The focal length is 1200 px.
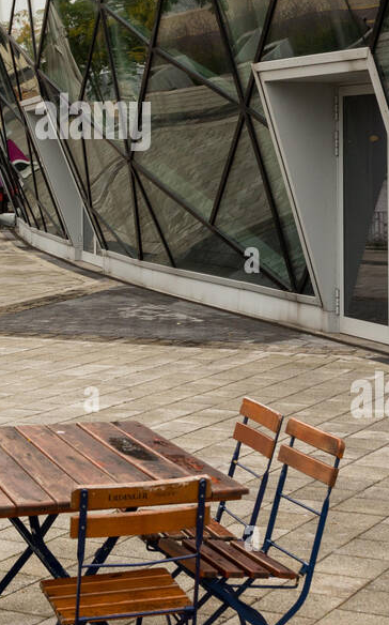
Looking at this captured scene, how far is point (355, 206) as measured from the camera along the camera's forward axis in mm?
11488

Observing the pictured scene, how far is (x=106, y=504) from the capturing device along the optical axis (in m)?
3.80

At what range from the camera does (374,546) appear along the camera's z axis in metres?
5.93

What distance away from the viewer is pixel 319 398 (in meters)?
8.99

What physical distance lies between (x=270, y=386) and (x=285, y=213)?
2.90m

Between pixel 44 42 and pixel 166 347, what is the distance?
6.80 meters

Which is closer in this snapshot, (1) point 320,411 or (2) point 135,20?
(1) point 320,411

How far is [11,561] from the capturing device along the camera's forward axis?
5.65 m

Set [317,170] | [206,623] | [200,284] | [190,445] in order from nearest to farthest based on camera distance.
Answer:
[206,623]
[190,445]
[317,170]
[200,284]

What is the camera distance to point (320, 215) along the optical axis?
1164cm

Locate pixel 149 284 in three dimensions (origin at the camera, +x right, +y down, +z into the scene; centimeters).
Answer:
(-59, -37, 1554)

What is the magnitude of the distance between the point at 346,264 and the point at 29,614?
716 centimetres

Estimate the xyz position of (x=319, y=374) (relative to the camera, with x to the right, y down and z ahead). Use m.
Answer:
(1.00, 0.49, 9.97)

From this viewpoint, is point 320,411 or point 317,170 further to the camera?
point 317,170

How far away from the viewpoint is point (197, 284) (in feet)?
46.3

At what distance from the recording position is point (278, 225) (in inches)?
475

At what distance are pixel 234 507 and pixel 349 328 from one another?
5370mm

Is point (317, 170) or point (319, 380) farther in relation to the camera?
point (317, 170)

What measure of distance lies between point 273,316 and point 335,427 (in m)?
4.61

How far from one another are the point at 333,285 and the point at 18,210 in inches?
524

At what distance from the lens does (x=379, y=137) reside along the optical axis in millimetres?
11157

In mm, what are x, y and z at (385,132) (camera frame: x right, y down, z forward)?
(1758, -1662, 11116)

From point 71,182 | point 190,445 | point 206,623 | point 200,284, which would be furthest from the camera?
point 71,182
